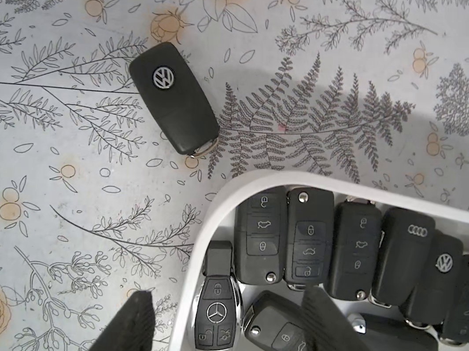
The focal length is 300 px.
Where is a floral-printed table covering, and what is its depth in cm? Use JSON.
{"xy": [401, 16], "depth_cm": 21.4}
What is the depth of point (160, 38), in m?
0.193
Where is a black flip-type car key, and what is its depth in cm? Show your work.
Location: (170, 90)
Opposite edges: (151, 114), (200, 87)
Span in pixels = sqrt((200 - 151)^2 + (114 - 87)^2) = 56 px
Physical span: about 3.3 cm
Depth = focal length * physical span / span in pixels = 300 * 3.3 / 56 = 17.7 cm
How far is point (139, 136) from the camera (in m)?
0.196
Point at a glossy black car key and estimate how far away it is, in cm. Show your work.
Location: (425, 308)
Opposite edges: (415, 326), (458, 238)
Span in pixels = sqrt((458 - 415)^2 + (326 - 238)^2) = 98 px
Physical span: about 6.7 cm
Depth = focal length * physical span / span in pixels = 300 * 6.7 / 98 = 20.5 cm
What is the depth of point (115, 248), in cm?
20.0
